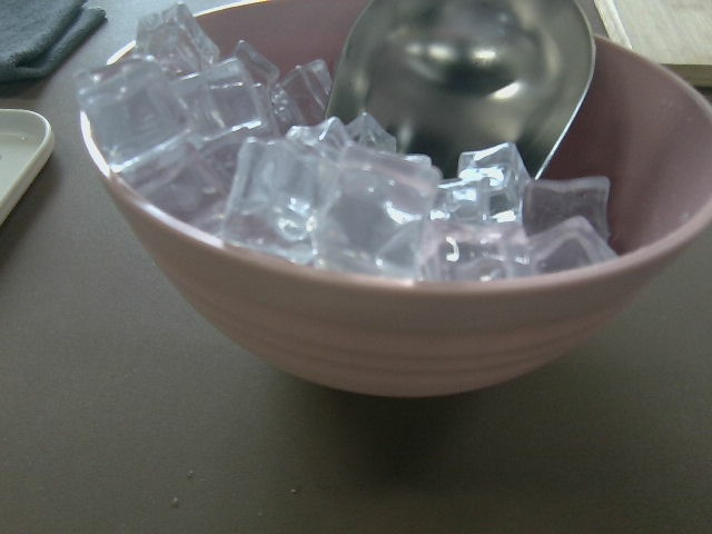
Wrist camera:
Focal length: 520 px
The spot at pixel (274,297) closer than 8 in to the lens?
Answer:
Yep
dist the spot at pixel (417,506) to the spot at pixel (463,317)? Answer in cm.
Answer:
Roughly 11.0 cm in a straight line.
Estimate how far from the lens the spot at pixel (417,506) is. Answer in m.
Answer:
Maybe 0.190 m.
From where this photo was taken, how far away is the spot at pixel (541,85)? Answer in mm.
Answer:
Estimated at 197 mm.
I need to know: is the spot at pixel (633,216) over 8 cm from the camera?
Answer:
Yep
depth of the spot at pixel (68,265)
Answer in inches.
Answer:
The depth is 10.4 in.
